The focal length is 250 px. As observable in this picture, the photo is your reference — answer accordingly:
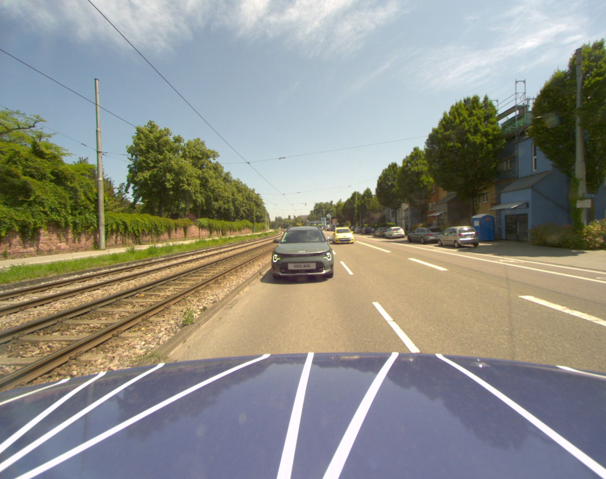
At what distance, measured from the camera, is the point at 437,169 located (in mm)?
23204

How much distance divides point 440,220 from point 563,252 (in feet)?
59.9

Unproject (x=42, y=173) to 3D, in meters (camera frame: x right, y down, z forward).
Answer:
(-14.40, -3.68, 14.23)

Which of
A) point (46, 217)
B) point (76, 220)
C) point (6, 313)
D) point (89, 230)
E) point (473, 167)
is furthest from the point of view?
point (473, 167)

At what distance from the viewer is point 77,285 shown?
331 inches

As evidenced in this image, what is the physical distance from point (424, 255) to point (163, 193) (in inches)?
1281

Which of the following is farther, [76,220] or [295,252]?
[76,220]

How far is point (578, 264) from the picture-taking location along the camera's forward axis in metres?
9.94

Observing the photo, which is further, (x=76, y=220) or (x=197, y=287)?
(x=76, y=220)

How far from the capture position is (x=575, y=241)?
501 inches

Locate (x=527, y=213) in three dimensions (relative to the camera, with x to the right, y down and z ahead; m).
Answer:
(16.26, -1.90, 17.35)

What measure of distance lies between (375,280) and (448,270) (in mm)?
3123

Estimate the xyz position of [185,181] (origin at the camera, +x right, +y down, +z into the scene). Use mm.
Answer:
(-14764, -7373, 31752)

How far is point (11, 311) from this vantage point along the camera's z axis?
6069 millimetres

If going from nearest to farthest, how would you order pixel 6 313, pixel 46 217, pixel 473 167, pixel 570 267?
1. pixel 6 313
2. pixel 570 267
3. pixel 46 217
4. pixel 473 167

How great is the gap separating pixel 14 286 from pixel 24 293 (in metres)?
0.34

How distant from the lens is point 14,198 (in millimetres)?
13465

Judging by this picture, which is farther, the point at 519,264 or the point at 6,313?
the point at 519,264

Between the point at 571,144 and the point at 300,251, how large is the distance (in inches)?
659

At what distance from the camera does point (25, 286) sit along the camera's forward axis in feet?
25.1

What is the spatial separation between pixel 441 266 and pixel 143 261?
44.7 ft

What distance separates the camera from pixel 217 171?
47.6 meters

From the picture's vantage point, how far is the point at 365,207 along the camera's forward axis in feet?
206
